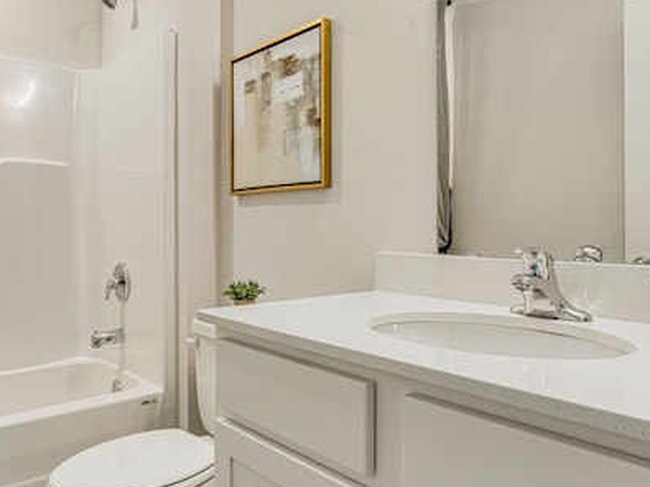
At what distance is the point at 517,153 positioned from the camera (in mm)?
1203

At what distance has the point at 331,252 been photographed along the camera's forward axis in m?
1.54

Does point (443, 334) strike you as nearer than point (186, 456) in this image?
Yes

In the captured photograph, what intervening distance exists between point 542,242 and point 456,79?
44 centimetres

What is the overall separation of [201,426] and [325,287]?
0.74 m

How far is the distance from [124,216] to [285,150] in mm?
873

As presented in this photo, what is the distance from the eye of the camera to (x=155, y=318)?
1874mm

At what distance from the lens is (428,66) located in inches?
51.9

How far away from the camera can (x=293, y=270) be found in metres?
1.65

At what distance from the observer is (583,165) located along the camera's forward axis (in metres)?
1.10

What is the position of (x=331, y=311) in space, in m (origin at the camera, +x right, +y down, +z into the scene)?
(0.01, 0.14, 1.05)

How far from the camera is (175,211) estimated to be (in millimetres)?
1854

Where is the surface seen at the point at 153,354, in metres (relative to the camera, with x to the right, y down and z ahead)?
(-0.63, 0.41, 1.88)

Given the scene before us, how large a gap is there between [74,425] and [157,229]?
706 millimetres

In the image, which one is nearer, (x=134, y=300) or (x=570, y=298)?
(x=570, y=298)

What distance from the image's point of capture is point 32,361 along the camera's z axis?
225 cm

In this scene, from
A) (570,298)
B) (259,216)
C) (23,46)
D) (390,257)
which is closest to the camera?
(570,298)

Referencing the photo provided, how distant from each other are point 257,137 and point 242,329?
3.13 feet

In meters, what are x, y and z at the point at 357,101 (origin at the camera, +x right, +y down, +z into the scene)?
(0.09, -0.39, 1.45)

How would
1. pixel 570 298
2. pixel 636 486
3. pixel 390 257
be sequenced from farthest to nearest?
pixel 390 257, pixel 570 298, pixel 636 486

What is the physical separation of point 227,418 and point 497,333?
54cm

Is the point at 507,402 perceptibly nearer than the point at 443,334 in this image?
Yes

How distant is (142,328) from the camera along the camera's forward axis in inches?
77.2
